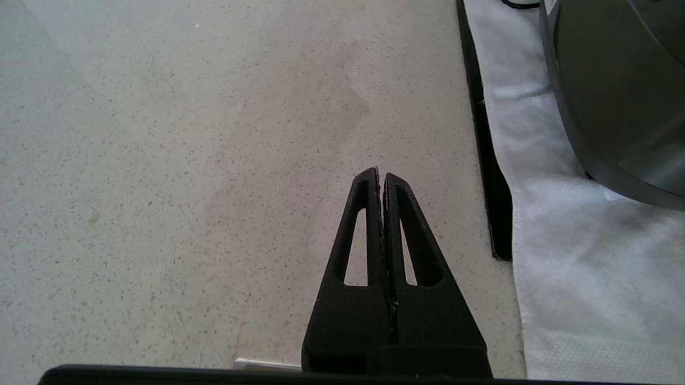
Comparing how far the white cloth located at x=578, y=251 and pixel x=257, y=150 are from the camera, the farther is pixel x=257, y=150.
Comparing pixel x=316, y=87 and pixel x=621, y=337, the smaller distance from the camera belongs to pixel x=621, y=337.
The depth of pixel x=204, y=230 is 12.9 inches.
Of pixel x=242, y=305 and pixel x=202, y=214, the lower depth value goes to pixel x=242, y=305.
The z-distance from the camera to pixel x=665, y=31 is 8.9 inches.
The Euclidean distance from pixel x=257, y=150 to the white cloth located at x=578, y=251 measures 13.0 inches.
